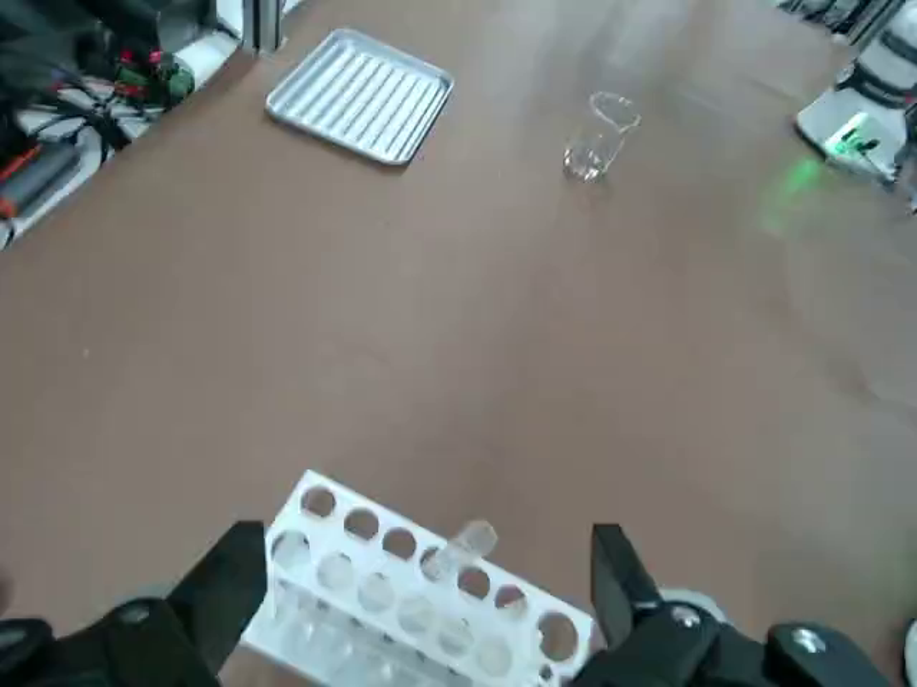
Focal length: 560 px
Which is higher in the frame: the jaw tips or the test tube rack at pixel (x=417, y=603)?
The jaw tips.
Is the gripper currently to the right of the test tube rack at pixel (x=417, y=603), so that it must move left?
Yes.
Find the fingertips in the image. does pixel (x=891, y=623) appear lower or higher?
Lower.
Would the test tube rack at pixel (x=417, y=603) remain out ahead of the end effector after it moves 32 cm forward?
No.
